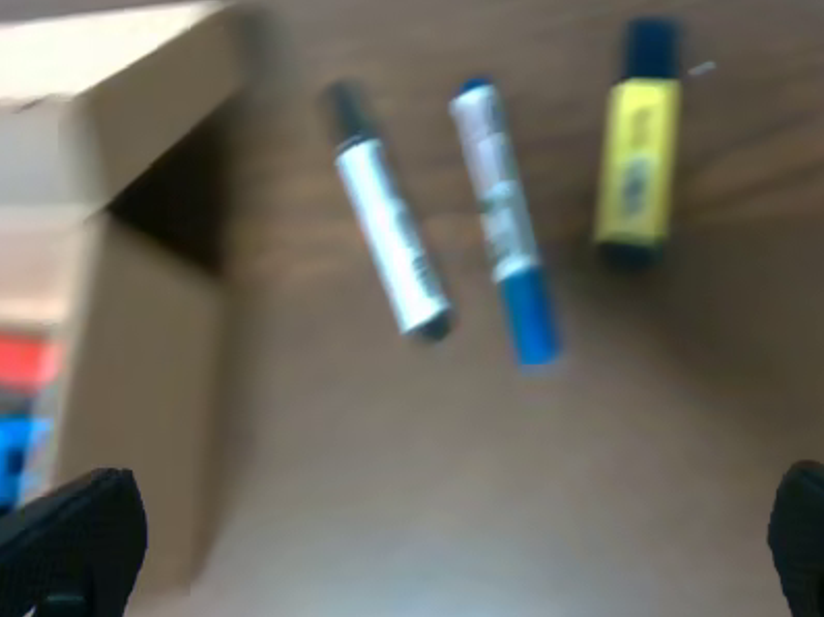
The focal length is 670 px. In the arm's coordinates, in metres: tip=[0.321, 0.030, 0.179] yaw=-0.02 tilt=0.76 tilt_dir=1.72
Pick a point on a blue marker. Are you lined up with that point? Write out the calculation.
Blue marker: at (477, 106)
Spot straight below the gripper: (522, 502)
Offset right in the picture ≈ -0.017 m
Offset up in the picture ≈ 0.176 m
Picture right, in the arm's axes = (cos(yaw), sin(yaw)) = (cos(-0.02), sin(-0.02)) = (1.000, -0.020)
Picture up, in the arm's axes = (-sin(yaw), cos(yaw)) = (0.020, 1.000)
Move = offset right · picture right + offset up · picture up = -0.017 · (1.000, -0.020) + 0.176 · (0.020, 1.000) = (-0.013, 0.176) m
Goal = tip + move = (0.321, 0.030) + (-0.013, 0.176) = (0.308, 0.206) m
Distance to move = √((-0.013)² + 0.176²) = 0.176 m
Lined up (within 0.02 m)? 0.176 ≥ 0.02, so no
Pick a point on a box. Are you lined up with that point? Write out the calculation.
Box: at (7, 145)
Spot straight below the gripper: (522, 502)
Offset right in the picture ≈ -0.217 m
Offset up in the picture ≈ 0.144 m
Picture right, in the arm's axes = (cos(yaw), sin(yaw)) = (cos(-0.02), sin(-0.02)) = (1.000, -0.020)
Picture up, in the arm's axes = (-sin(yaw), cos(yaw)) = (0.020, 1.000)
Move = offset right · picture right + offset up · picture up = -0.217 · (1.000, -0.020) + 0.144 · (0.020, 1.000) = (-0.214, 0.148) m
Goal = tip + move = (0.321, 0.030) + (-0.214, 0.148) = (0.107, 0.178) m
Distance to move = √((-0.214)² + 0.148²) = 0.260 m
Lined up (within 0.02 m)? 0.260 ≥ 0.02, so no
